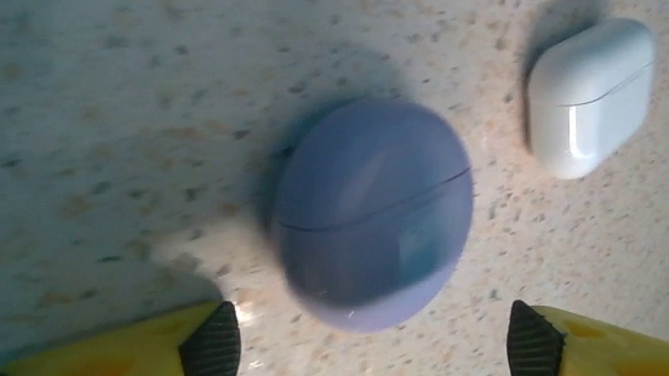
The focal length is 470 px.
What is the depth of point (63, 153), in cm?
7.0
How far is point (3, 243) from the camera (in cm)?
6.7
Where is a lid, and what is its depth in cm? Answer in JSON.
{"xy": [596, 61], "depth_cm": 13.7}
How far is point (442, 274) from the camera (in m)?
0.10
